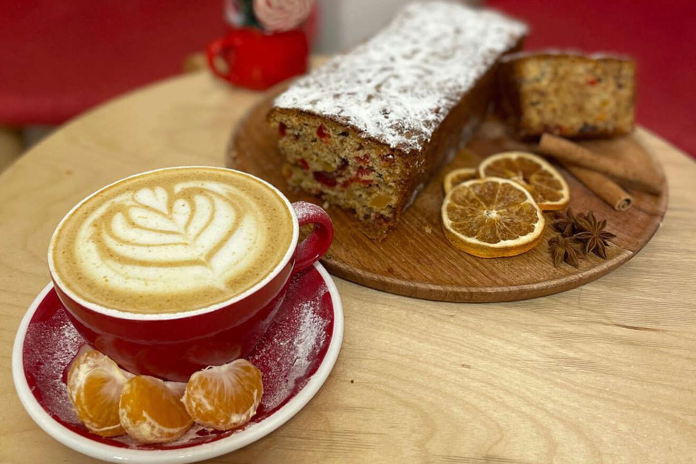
need width of the red coffee cup at pixel (x=197, y=326)
Measure in m. Digits only.

0.113

will need to grip the dried orange slice at pixel (x=491, y=218), how wide is it
Measure in m. Digits only.

0.059

Can you tell how far the fruit cake loaf at pixel (x=567, y=94) is from the camera, in m? Digits only.

0.608

width of the peeled tangerine piece at pixel (x=97, y=392), in m? Digits only.

0.025

From end to end, how long is the fruit cake loaf at pixel (x=567, y=94), in m? Digits only.

0.091

What distance separates the star anise at pixel (x=593, y=234) from the camera, in m? Digits only.

0.511

Out of the dried orange slice at pixel (x=491, y=218) and the red coffee cup at pixel (x=197, y=326), which one is the farther away?

dried orange slice

